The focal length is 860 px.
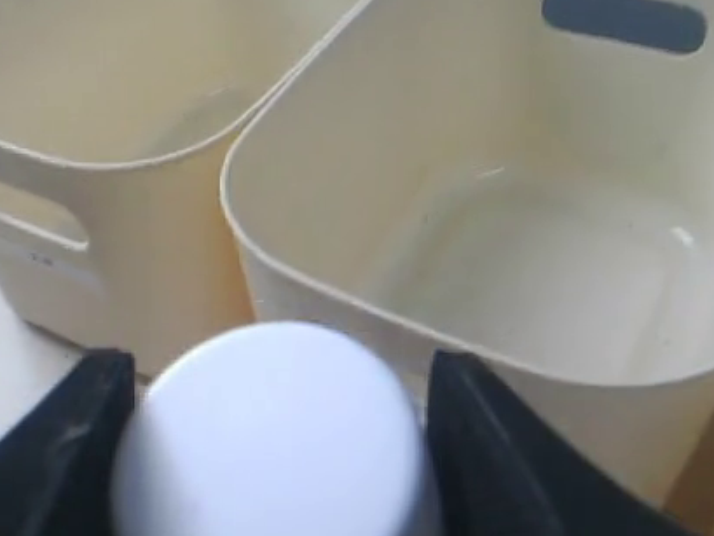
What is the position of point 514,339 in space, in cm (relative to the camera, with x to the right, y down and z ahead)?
(7.4, 3.3, 42.2)

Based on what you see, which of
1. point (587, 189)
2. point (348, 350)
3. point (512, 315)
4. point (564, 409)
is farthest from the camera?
point (587, 189)

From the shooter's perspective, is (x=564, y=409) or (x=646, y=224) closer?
(x=564, y=409)

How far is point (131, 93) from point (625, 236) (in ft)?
0.974

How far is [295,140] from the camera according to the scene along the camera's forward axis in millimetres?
342

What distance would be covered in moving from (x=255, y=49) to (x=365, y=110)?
18.3cm

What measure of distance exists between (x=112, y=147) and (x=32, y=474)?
0.453 meters

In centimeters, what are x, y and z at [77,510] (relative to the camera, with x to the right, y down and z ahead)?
(-2.9, 2.5, 9.2)

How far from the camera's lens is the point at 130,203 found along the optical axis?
1.012 feet

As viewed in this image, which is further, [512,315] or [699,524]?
[512,315]

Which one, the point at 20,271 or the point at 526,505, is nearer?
the point at 526,505

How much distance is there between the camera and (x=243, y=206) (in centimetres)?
30.2

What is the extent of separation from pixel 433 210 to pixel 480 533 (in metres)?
0.387

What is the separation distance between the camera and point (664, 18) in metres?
0.661

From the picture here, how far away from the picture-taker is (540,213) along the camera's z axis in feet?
1.568

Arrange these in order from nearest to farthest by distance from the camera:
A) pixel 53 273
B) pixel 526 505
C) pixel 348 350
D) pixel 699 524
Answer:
pixel 526 505
pixel 348 350
pixel 699 524
pixel 53 273

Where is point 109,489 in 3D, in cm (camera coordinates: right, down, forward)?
(-3.0, 2.6, 10.4)

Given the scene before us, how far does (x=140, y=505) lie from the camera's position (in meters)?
0.101

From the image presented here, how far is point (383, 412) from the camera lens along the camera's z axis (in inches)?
4.18

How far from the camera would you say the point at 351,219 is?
412 millimetres

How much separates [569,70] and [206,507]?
1.286ft

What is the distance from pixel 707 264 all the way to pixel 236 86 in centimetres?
30.3

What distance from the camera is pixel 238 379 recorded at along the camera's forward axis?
110 mm
